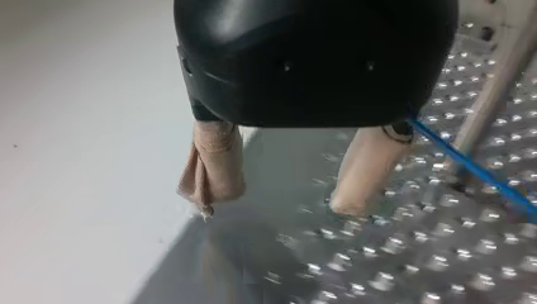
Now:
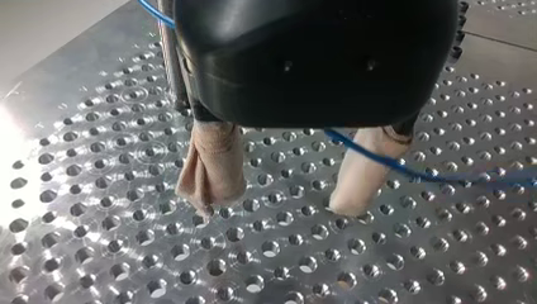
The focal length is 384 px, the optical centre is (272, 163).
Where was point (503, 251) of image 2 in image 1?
out of view
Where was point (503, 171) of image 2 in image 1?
out of view
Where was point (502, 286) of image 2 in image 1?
out of view
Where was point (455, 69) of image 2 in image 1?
out of view
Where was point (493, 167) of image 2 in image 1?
out of view
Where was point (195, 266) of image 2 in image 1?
out of view
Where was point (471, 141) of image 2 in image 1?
out of view
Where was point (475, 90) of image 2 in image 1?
out of view
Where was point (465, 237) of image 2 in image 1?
out of view
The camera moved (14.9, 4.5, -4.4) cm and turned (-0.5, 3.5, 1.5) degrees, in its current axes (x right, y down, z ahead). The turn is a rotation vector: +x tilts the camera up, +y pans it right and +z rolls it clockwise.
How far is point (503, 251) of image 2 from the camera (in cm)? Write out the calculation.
Match in image 1: out of view, so can't triangulate
Estimated depth ≈ 20.4 cm
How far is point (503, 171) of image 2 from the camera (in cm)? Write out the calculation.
Match in image 1: out of view, so can't triangulate
Estimated depth ≈ 24.2 cm
